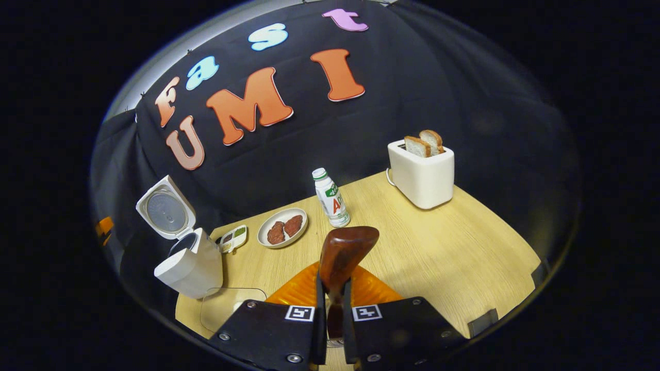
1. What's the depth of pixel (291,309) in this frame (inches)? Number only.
2.4
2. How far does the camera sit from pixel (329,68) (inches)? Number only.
20.0
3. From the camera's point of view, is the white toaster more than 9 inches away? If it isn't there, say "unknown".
yep
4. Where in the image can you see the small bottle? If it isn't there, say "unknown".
(331,198)
